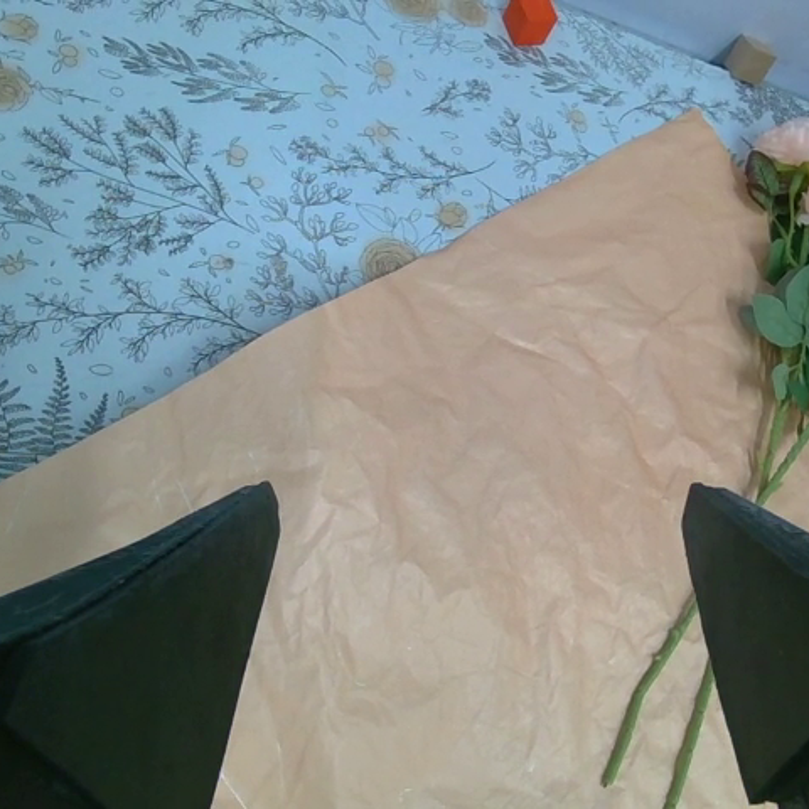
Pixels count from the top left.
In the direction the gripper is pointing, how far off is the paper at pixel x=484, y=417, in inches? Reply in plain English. To be level with the paper at pixel x=484, y=417, the gripper must still advance 7.2 inches.
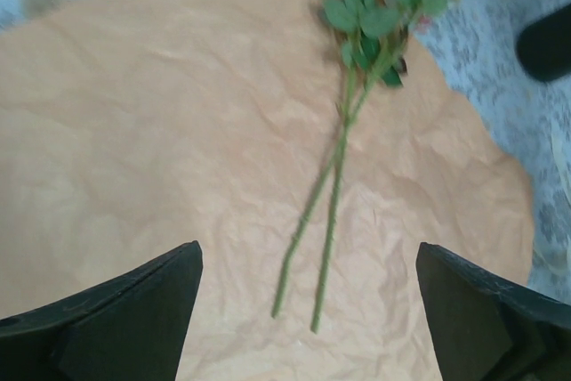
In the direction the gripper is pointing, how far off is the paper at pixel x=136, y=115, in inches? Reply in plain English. To be level with the paper at pixel x=136, y=115, the gripper must still advance 6.8 inches.
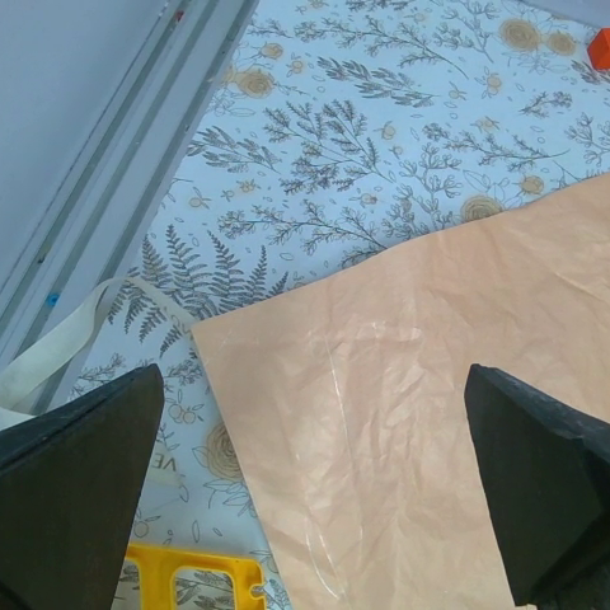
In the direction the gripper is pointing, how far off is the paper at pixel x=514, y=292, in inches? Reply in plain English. To be level with the paper at pixel x=514, y=292, the gripper must still advance 7.8 inches.
